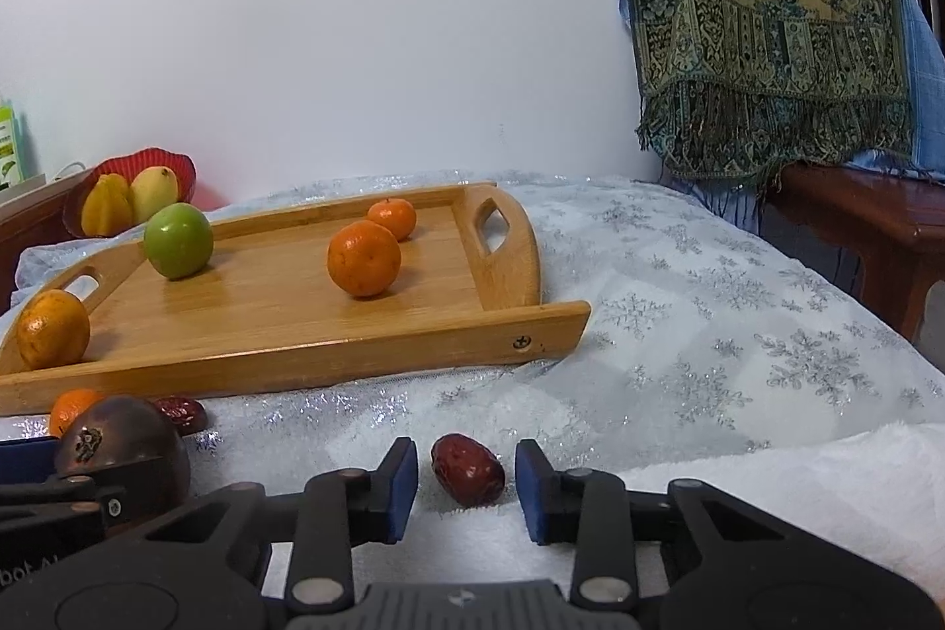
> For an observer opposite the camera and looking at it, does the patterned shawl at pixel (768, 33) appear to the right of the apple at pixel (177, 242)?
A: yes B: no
B
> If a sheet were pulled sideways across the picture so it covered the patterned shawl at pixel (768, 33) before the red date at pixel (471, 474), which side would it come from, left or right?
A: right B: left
A
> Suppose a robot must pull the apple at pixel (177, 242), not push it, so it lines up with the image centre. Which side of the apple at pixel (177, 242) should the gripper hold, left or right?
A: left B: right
B
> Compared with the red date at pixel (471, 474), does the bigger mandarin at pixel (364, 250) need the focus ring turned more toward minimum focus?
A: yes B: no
B
